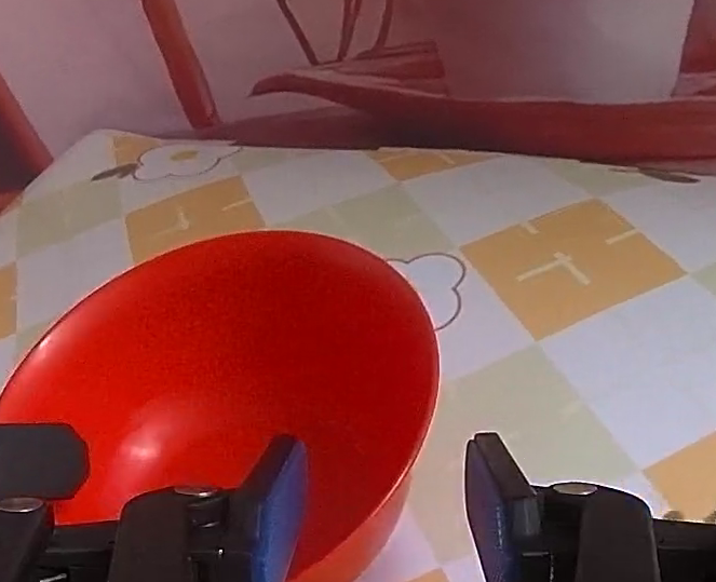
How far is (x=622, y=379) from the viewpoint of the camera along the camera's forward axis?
22.0 cm

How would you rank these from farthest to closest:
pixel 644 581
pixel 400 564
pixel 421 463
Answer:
pixel 421 463
pixel 400 564
pixel 644 581

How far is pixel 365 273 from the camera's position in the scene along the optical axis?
17.9 centimetres

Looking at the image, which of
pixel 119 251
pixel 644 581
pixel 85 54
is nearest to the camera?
pixel 644 581

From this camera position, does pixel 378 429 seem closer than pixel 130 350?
Yes

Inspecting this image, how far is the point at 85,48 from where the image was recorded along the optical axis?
42.1 centimetres

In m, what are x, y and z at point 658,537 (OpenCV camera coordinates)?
(0.036, 0.030, 0.089)

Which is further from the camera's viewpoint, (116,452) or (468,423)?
(468,423)

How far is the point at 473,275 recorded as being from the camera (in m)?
0.271

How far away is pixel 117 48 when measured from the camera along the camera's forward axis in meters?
0.419

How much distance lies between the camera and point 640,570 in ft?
0.249

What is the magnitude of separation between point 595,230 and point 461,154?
0.092 meters

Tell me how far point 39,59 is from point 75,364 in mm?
298

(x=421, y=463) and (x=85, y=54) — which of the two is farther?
(x=85, y=54)

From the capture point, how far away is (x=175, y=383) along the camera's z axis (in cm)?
20.9

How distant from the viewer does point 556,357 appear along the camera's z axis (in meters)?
0.233

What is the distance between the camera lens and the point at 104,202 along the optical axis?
1.240 feet

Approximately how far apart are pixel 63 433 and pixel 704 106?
11.98 inches

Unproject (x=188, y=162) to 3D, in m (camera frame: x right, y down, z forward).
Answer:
(-0.084, -0.063, 0.393)

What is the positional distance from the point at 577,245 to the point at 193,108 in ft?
0.855

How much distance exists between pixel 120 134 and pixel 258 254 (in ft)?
0.920

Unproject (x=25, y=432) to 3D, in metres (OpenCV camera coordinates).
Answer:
(-0.076, 0.033, 0.174)
